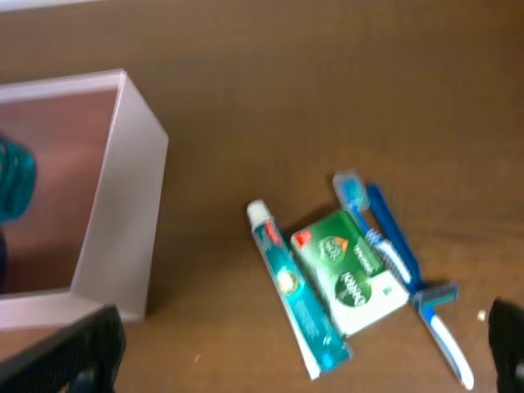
Operator: Pushing it away from the image centre, which direction does the green packet @ column 362, row 290 go: right or left?
Robot: right
Operator: Which side of the green packet @ column 362, row 290 would you tap to send it toward the middle of the picture, left or right?
Robot: right
